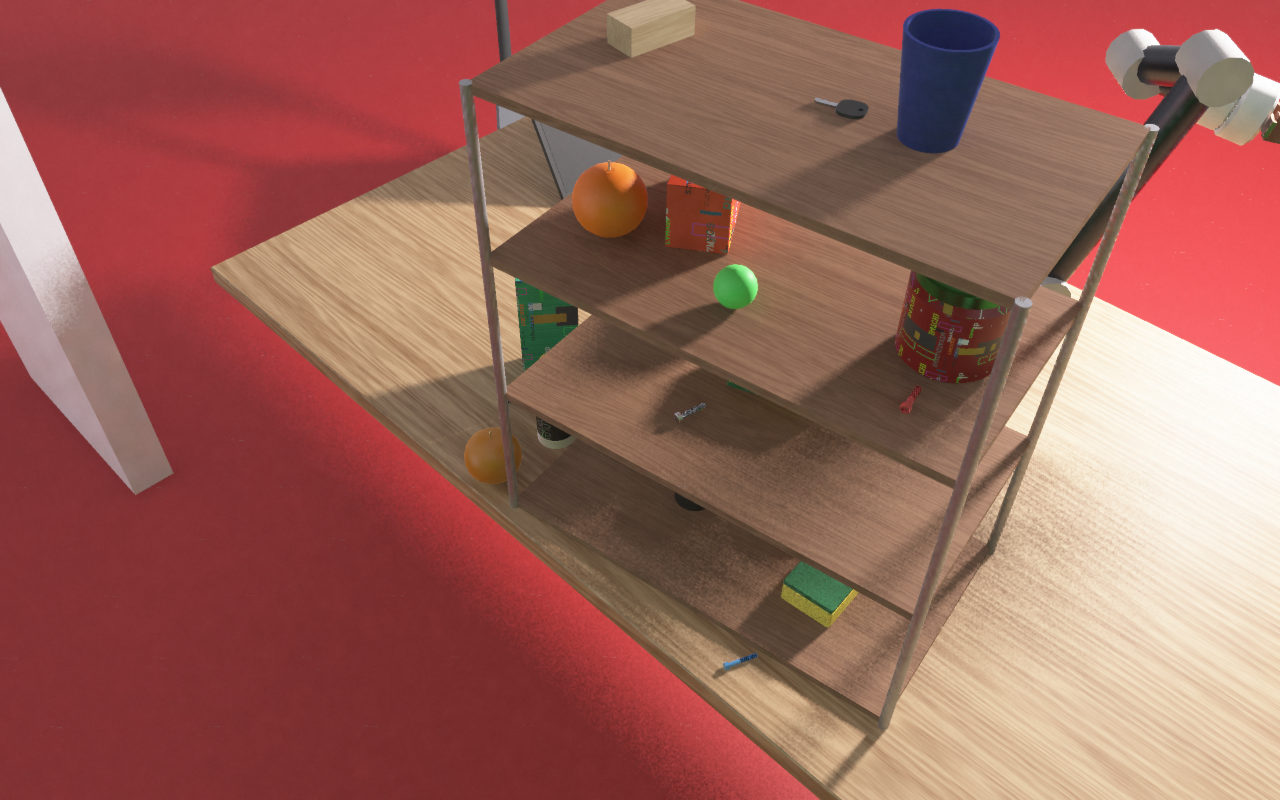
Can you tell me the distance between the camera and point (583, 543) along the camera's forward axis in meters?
1.25

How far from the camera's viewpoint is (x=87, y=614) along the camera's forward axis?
198.8 cm

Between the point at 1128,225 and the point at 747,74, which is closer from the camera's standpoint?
the point at 747,74

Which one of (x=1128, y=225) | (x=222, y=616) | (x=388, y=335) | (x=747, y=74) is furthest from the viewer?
(x=1128, y=225)

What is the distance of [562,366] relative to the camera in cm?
118.6

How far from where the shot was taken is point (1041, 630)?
1171 millimetres

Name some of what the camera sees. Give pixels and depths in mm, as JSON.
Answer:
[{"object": "ball", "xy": [735, 286], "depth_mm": 947}, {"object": "cup", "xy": [941, 76], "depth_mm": 777}]

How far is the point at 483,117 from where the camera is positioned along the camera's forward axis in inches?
128.58

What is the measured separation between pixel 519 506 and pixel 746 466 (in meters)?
0.33

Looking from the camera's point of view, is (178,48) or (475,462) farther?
(178,48)

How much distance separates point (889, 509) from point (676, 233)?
0.34 m

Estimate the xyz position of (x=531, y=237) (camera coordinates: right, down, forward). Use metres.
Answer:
(-0.106, -0.159, 1.052)

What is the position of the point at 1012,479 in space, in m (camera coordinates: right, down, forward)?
(0.401, 0.086, 1.156)

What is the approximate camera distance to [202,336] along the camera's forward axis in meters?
2.54

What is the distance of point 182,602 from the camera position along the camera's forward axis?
2.01 m

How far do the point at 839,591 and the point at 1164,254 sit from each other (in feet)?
6.86

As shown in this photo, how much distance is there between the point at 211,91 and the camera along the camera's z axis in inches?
132.55

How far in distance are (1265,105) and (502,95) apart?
94.4cm
